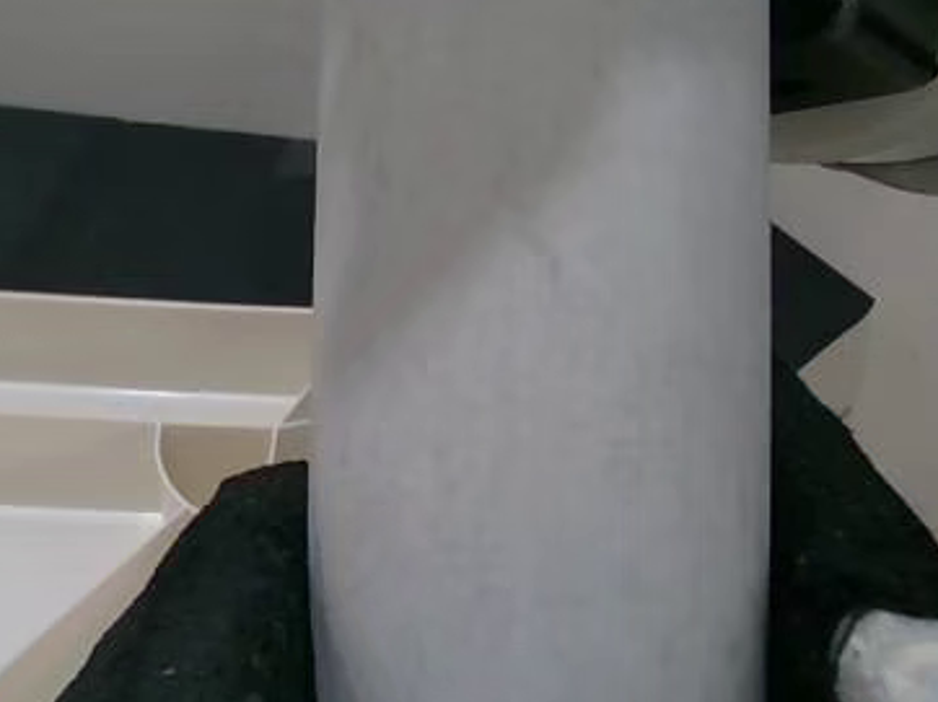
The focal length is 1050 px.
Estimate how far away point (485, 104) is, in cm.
7.0
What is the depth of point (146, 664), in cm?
6.4
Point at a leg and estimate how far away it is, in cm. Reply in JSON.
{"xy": [545, 410], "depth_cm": 6.6}
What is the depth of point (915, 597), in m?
0.063
